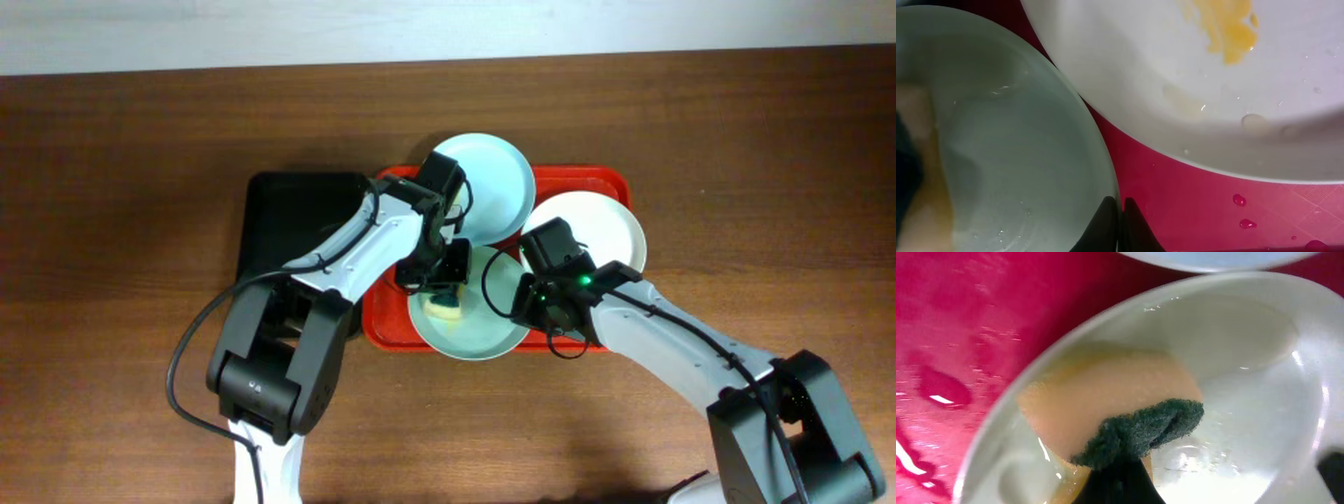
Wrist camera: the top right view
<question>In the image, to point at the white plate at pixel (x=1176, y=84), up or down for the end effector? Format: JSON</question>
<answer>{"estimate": "up"}</answer>
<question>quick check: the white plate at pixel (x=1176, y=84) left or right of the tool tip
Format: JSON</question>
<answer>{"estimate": "right"}</answer>
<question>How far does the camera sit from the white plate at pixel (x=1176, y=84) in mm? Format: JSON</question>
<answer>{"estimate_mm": 94}</answer>
